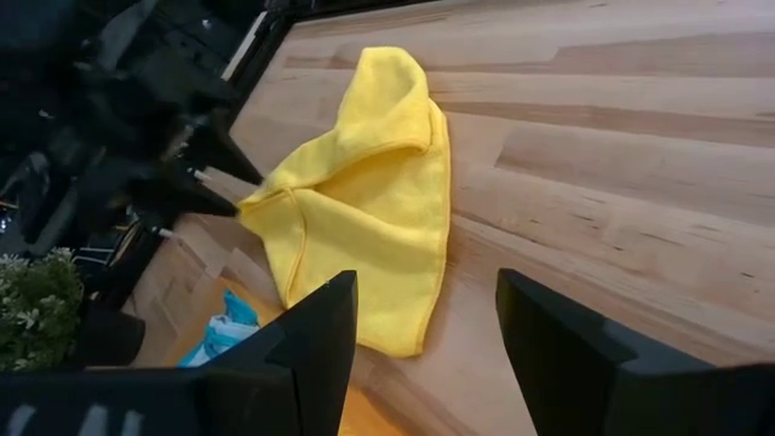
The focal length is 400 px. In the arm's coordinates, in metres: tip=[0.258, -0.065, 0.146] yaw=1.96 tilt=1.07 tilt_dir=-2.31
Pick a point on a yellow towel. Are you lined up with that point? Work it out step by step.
Yellow towel: pixel (345, 211)
Going straight down, the gripper lands at: (591, 376)
Gap right in the picture ≈ -0.165 m
Gap up in the picture ≈ 0.155 m
Picture right, in the arm's axes = (cos(yaw), sin(yaw)) = (cos(1.96), sin(1.96)) = (-0.379, 0.925)
Picture up, in the arm's axes = (-sin(yaw), cos(yaw)) = (-0.925, -0.379)
Move = gap right × picture right + gap up × picture up = -0.165 × (-0.379, 0.925) + 0.155 × (-0.925, -0.379) = (-0.081, -0.211) m
Target = tip + move = (0.258, -0.065) + (-0.081, -0.211) = (0.177, -0.276) m
Distance to move = √((-0.081)² + (-0.211)²) = 0.226 m
Lined up (within 0.02 m)? 0.226 ≥ 0.02, so no
